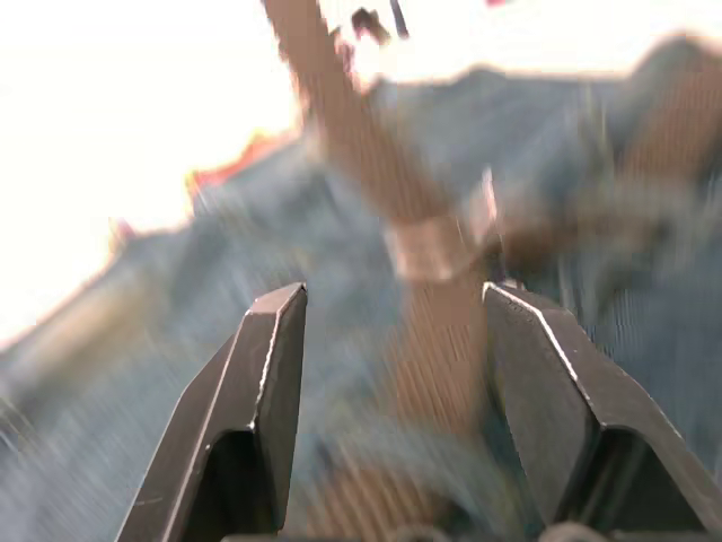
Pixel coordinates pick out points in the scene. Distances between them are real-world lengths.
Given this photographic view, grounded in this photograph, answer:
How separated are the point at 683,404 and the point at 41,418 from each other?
1.002 ft

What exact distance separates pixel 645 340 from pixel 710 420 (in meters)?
0.027

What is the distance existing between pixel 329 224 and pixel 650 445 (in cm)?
23.4

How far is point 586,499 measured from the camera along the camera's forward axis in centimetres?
6.3

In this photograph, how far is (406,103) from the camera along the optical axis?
0.393 meters

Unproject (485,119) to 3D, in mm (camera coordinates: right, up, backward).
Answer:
(89, 104, -304)

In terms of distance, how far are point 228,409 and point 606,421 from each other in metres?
0.052

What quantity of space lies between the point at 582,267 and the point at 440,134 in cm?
18.8

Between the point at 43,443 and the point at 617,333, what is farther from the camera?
the point at 43,443

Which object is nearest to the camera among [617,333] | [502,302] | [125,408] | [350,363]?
[502,302]

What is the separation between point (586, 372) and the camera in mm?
66

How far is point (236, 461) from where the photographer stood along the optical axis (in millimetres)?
61

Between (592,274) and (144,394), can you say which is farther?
(144,394)

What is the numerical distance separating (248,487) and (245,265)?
22.8cm

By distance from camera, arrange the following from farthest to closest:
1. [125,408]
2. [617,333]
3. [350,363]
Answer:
[125,408]
[350,363]
[617,333]

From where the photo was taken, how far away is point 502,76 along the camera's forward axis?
1.143 feet

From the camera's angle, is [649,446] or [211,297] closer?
[649,446]

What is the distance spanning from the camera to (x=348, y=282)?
0.219 m

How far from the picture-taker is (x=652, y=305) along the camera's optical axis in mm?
140

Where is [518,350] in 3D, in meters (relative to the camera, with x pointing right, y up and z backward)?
(0.030, -0.015, -0.082)

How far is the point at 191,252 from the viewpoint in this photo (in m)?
0.317

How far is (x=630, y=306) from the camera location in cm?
14.2

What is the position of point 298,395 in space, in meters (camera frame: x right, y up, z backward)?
(-0.011, -0.023, -0.082)
